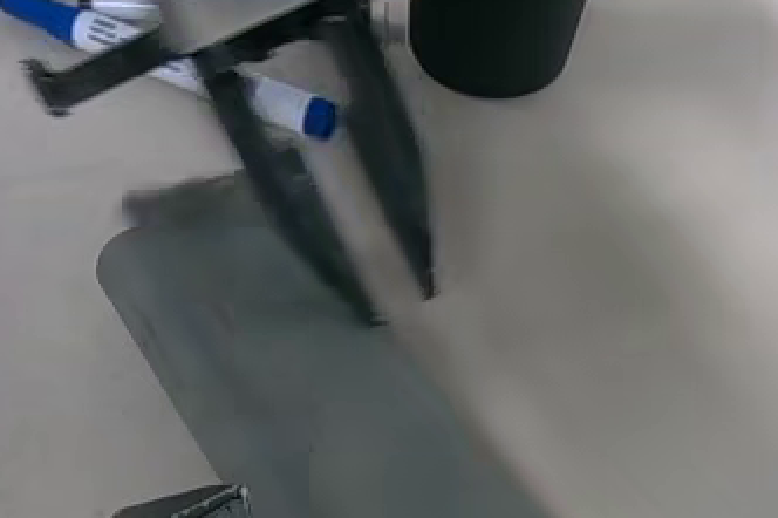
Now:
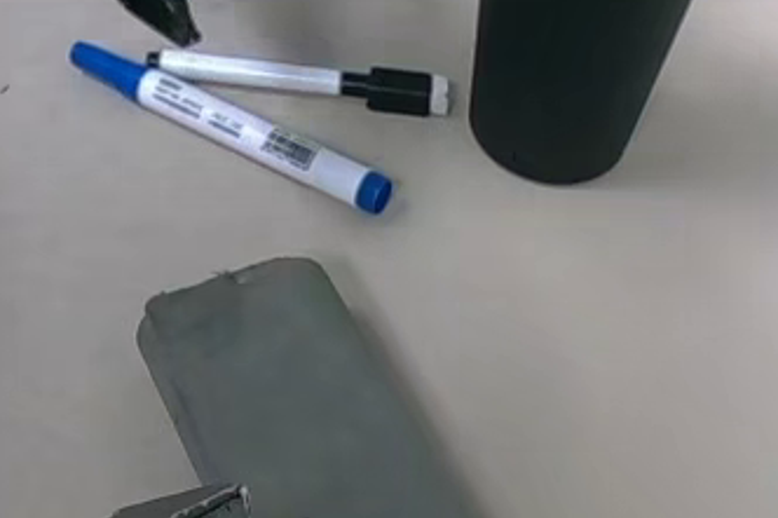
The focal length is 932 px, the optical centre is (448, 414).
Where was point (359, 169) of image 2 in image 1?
[303, 96]
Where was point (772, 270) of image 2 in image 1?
[718, 167]
